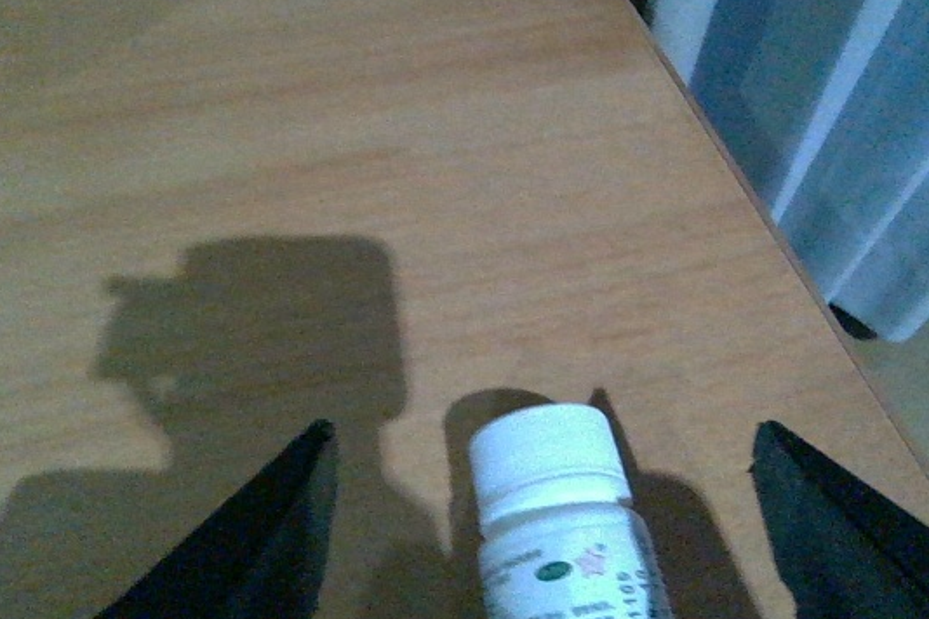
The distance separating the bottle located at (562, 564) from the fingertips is 0.025 m.
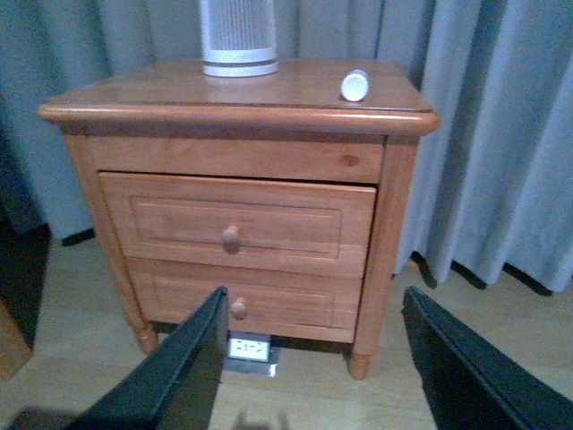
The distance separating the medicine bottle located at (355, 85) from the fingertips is 0.370 m.
